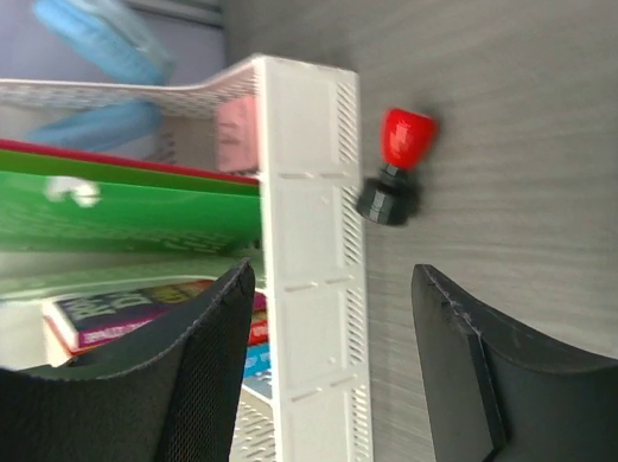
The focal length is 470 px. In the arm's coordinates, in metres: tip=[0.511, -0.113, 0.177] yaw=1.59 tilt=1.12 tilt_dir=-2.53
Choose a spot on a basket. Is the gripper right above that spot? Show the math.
Basket: at (311, 166)
Where the gripper would land: (559, 241)
Offset right in the picture: about -0.161 m
Offset up in the picture: about 0.047 m
Picture right, in the arm's axes = (cos(yaw), sin(yaw)) = (cos(1.59), sin(1.59)) = (-0.019, 1.000)
Picture up, in the arm's axes = (-sin(yaw), cos(yaw)) = (-1.000, -0.019)
Move = offset right * picture right + offset up * picture up = -0.161 * (-0.019, 1.000) + 0.047 * (-1.000, -0.019) = (-0.044, -0.162) m
Target = tip + move = (0.511, -0.113) + (-0.044, -0.162) = (0.467, -0.275) m
Length of the move = sqrt((-0.044)^2 + (-0.162)^2) = 0.168 m
Lined up (within 0.02 m)? 0.168 >= 0.02, so no
